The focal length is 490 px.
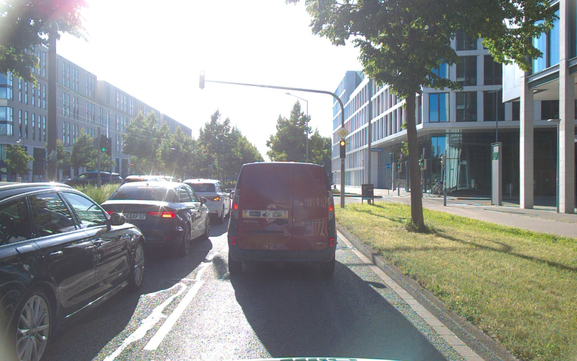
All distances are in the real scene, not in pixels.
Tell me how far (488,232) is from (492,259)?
20.8 ft

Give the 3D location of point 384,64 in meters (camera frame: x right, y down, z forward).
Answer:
(2.64, -3.12, 14.03)

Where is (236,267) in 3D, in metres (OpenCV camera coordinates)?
(-0.90, 1.36, 7.66)

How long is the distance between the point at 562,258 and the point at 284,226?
5.25m

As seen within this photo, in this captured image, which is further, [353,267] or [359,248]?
[359,248]

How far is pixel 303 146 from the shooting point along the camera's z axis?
217 feet

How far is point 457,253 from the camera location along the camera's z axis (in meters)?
9.35

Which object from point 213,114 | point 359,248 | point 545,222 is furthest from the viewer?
point 213,114

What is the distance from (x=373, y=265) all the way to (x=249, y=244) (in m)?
2.65

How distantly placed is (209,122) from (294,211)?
6583 centimetres

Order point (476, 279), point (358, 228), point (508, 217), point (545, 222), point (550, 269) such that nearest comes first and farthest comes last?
point (476, 279)
point (550, 269)
point (358, 228)
point (545, 222)
point (508, 217)

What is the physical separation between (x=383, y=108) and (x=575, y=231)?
56.1 meters

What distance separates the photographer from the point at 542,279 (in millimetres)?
6928

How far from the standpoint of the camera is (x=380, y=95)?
70685 millimetres

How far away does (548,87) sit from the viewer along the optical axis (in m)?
28.4

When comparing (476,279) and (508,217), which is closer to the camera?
(476,279)

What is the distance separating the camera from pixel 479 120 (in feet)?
159

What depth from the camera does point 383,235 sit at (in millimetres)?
11972

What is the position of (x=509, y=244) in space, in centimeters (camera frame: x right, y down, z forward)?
(487, 143, 1091)

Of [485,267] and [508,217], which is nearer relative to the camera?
[485,267]

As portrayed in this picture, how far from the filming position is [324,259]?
24.8 feet

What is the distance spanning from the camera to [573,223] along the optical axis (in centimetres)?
1880

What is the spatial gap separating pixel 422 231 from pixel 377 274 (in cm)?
567
